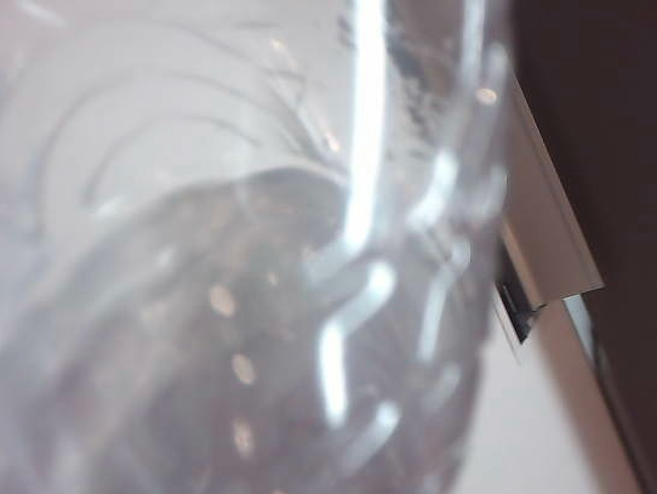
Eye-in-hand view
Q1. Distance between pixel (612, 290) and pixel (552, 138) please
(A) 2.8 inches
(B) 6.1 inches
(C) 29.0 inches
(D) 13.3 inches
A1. (B) 6.1 inches

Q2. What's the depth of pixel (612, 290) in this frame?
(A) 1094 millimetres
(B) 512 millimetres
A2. (B) 512 millimetres

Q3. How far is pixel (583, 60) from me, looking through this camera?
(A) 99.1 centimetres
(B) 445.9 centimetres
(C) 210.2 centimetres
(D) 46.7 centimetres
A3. (D) 46.7 centimetres

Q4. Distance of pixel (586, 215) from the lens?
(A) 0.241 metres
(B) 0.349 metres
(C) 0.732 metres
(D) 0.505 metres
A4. (D) 0.505 metres

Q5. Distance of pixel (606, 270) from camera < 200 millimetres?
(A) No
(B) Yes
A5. (A) No

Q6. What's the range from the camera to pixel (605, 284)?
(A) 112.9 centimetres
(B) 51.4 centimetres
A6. (B) 51.4 centimetres

